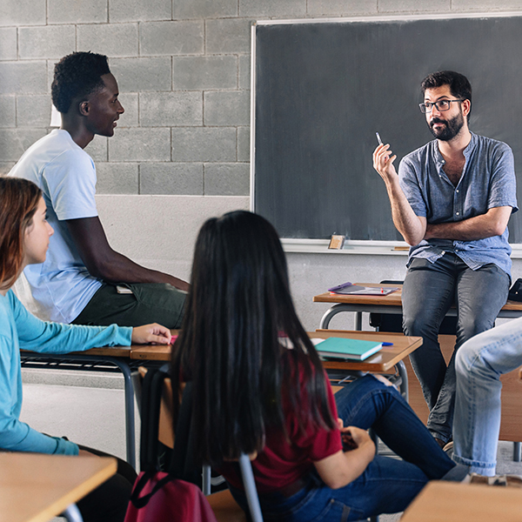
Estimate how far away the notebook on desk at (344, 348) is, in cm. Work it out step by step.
Edge pixels: (314, 346), (380, 350)
Physical span ≈ 26.1 cm
Span in the image = √((380 − 314)² + (350 − 346)²) = 66 px
Focal length ≈ 1490 px
Distance from the camera = focal length × physical span / span in the image = 1490 × 26.1 / 66 = 589.2 cm
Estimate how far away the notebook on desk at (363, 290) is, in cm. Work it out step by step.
Edge pixels: (330, 288), (398, 289)
Physical span ≈ 34.2 cm
Span in the image = √((398 − 330)² + (289 − 288)²) = 68 px
Distance from the camera = focal length × physical span / span in the image = 1490 × 34.2 / 68 = 749.4 cm
